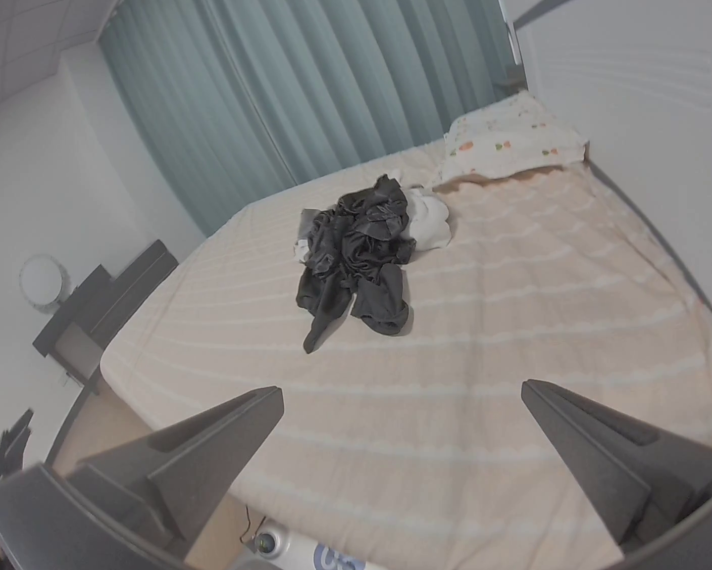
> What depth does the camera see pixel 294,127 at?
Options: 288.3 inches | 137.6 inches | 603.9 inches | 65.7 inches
65.7 inches
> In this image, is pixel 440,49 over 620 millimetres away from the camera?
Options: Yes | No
Yes
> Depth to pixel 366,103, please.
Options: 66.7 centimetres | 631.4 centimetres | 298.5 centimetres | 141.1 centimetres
141.1 centimetres
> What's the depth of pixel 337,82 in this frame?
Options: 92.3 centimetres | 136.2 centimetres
136.2 centimetres
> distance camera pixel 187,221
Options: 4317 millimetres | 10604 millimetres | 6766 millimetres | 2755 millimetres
2755 millimetres
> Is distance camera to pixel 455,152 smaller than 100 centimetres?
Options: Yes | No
Yes
